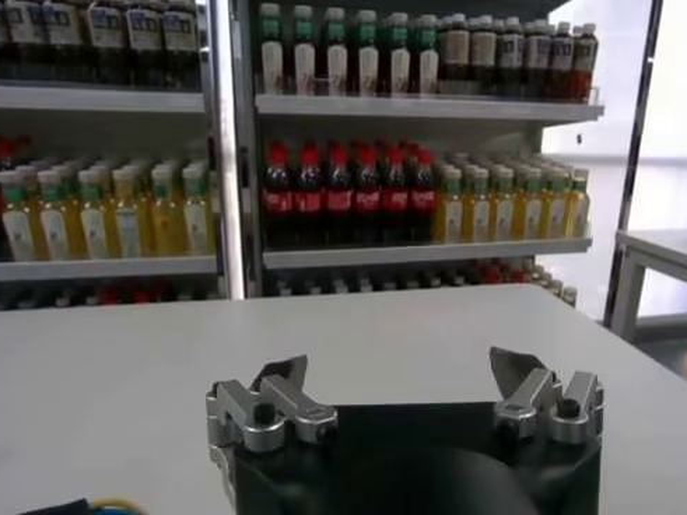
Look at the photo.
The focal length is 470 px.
Pixel column 51, row 482 has a depth from the camera of 34.3 centimeters.
distance from pixel column 682, row 353 to pixel column 21, row 330 is roughly 236.5 centimeters
Measured point to point, pixel column 616, row 55 and pixel column 51, row 482 are 200.1 centimeters apart.
Between pixel column 389, row 42 and pixel column 21, row 330, the more distant from the lens is pixel column 389, row 42.
Measured from the camera, pixel column 150, row 192 is 111.7 centimeters away.
Taking depth into account, pixel column 389, row 42 and pixel column 17, row 149 are 91.3 centimeters apart.
